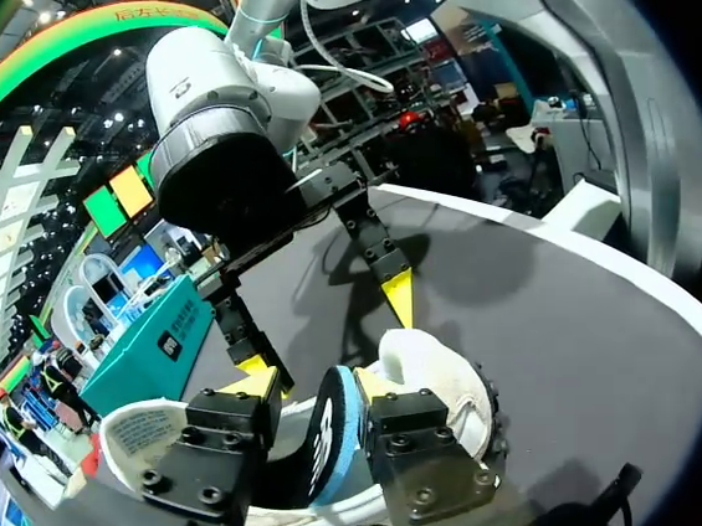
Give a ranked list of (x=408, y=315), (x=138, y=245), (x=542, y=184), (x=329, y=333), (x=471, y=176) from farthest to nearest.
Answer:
(x=138, y=245), (x=471, y=176), (x=542, y=184), (x=329, y=333), (x=408, y=315)

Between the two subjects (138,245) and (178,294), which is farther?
(138,245)

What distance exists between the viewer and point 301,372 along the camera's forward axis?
0.296 metres

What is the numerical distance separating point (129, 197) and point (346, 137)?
20.767 feet

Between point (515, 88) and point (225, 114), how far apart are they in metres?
4.792

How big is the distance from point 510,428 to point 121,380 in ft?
1.894

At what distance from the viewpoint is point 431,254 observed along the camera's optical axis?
36.6cm

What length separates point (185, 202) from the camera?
0.343ft

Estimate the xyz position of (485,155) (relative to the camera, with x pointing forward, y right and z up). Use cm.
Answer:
(277.0, 168.7, 133.1)

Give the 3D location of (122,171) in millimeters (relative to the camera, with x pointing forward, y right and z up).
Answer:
(4620, -5872, 2515)

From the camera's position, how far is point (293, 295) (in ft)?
1.631

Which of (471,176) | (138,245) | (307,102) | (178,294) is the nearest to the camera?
(307,102)

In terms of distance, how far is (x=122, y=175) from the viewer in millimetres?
4642

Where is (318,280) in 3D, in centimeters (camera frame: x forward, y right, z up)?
(49.3, -6.1, -3.4)

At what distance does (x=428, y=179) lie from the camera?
6.258ft

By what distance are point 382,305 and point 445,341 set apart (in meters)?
0.113

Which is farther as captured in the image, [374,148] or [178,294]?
[374,148]

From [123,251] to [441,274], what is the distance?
7.660 meters

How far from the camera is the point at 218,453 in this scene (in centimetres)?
5.1

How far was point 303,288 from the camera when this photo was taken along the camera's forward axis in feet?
1.649

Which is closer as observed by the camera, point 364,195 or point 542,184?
point 364,195

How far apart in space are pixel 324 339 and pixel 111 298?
257.55 inches

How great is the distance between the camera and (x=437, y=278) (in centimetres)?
31.7
